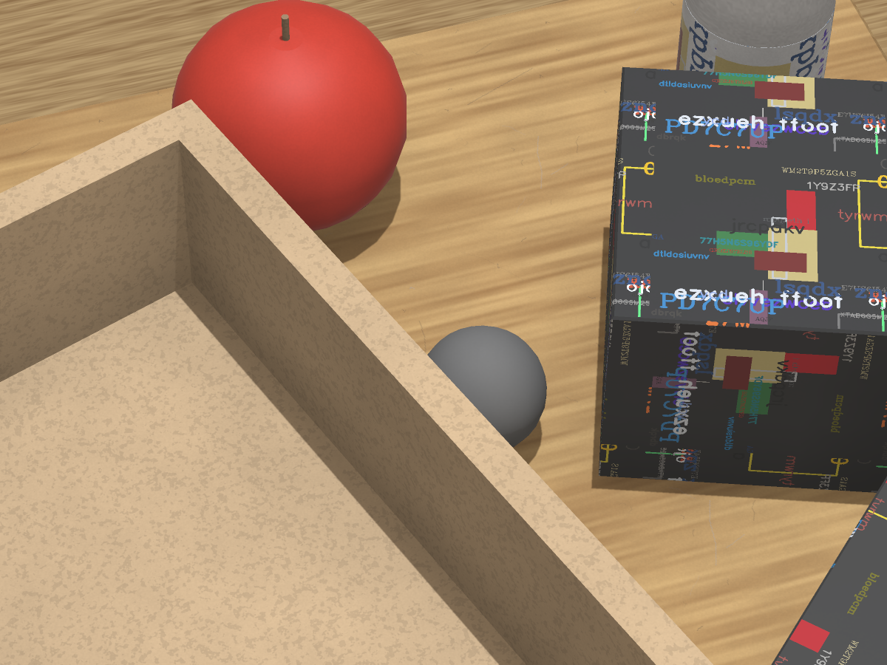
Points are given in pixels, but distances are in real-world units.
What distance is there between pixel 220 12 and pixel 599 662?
143.4 cm

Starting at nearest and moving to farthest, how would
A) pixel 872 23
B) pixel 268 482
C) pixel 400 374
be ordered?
pixel 400 374, pixel 268 482, pixel 872 23

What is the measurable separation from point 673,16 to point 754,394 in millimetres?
228

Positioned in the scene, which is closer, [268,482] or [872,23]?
[268,482]

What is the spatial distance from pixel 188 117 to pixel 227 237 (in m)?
0.04

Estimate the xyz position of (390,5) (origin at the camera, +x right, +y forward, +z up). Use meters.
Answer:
(-0.041, 2.238, 0.253)

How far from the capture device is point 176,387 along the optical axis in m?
0.98

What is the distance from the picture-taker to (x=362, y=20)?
2.23m

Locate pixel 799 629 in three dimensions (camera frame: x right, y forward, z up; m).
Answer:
(0.102, 0.829, -0.085)

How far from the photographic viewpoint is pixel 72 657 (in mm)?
907

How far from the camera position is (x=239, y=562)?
0.93 metres

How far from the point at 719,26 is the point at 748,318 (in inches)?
5.48

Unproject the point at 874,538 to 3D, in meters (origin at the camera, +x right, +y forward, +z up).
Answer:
(0.127, 0.850, -0.060)

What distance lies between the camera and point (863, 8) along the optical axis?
2240mm

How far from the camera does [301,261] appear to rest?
3.013 ft

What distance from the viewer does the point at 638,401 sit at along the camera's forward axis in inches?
36.45

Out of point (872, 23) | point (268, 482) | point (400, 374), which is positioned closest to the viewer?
point (400, 374)

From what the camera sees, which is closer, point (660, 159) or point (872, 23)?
point (660, 159)

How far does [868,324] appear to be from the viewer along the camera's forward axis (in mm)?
894

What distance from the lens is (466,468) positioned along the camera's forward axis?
2.868ft

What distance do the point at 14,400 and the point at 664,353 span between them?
224mm

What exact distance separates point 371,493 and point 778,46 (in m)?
0.21
